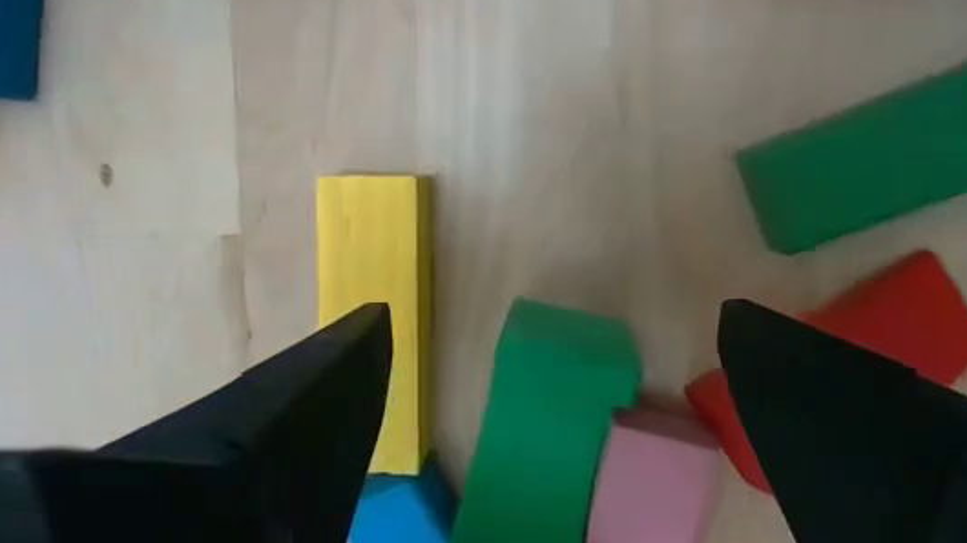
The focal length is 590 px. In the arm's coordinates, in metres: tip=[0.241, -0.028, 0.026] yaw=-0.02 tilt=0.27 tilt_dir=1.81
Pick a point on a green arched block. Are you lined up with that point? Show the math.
Green arched block: at (539, 421)
Where the gripper would land: (552, 304)
Offset right in the image ≈ -0.003 m
Offset up in the image ≈ -0.024 m
Image right, in the arm's axes = (cos(yaw), sin(yaw)) = (cos(-0.02), sin(-0.02)) = (1.000, -0.020)
Image up, in the arm's axes = (-sin(yaw), cos(yaw)) = (0.020, 1.000)
Move = offset right × image right + offset up × image up = -0.003 × (1.000, -0.020) + (-0.024) × (0.020, 1.000) = (-0.003, -0.024) m
New position = tip + move = (0.241, -0.028) + (-0.003, -0.024) = (0.238, -0.052) m
Distance to move = √((-0.003)² + (-0.024)²) = 0.024 m
Lined up (within 0.02 m)? 0.024 ≥ 0.02, so no
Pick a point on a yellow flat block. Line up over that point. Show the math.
Yellow flat block: at (371, 237)
Where the gripper would land: (552, 304)
Offset right in the image ≈ -0.040 m
Offset up in the image ≈ 0.016 m
Image right, in the arm's axes = (cos(yaw), sin(yaw)) = (cos(-0.02), sin(-0.02)) = (1.000, -0.020)
Image up, in the arm's axes = (-sin(yaw), cos(yaw)) = (0.020, 1.000)
Move = offset right × image right + offset up × image up = -0.040 × (1.000, -0.020) + 0.016 × (0.020, 1.000) = (-0.040, 0.017) m
New position = tip + move = (0.241, -0.028) + (-0.040, 0.017) = (0.201, -0.011) m
Distance to move = √((-0.040)² + 0.017²) = 0.043 m
Lined up already (within 0.02 m)? 0.043 ≥ 0.02, so no
